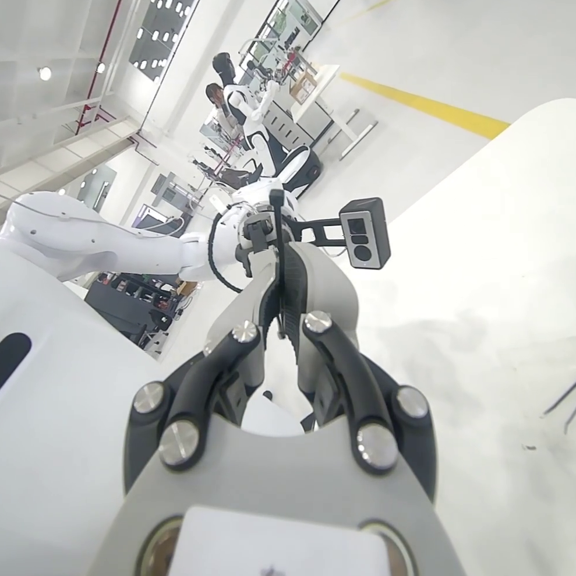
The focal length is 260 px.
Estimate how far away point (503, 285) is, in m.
0.390
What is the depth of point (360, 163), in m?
2.341
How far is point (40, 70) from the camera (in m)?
4.464
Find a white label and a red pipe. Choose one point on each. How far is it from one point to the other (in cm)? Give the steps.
White label: at (223, 547), depth ≈ 4.4 cm
Red pipe: at (96, 64), depth ≈ 545.4 cm
Offset in the image plane ≈ 565.5 cm
Depth offset = 545.4 - 4.4 = 541.0 cm
Total distance = √(offset in the image plane² + depth offset²) = √(565.5² + 541.0²) = 782.6 cm
